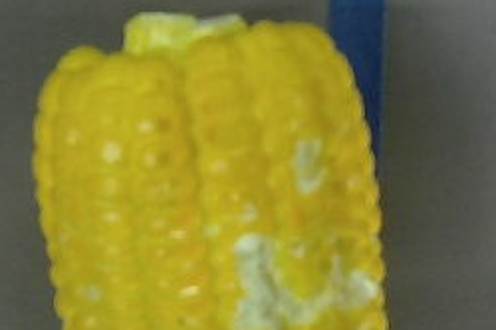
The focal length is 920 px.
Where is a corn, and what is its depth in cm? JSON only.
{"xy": [205, 169], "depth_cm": 12.8}
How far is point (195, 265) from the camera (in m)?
0.128
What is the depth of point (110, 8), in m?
0.166
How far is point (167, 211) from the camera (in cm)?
12.8
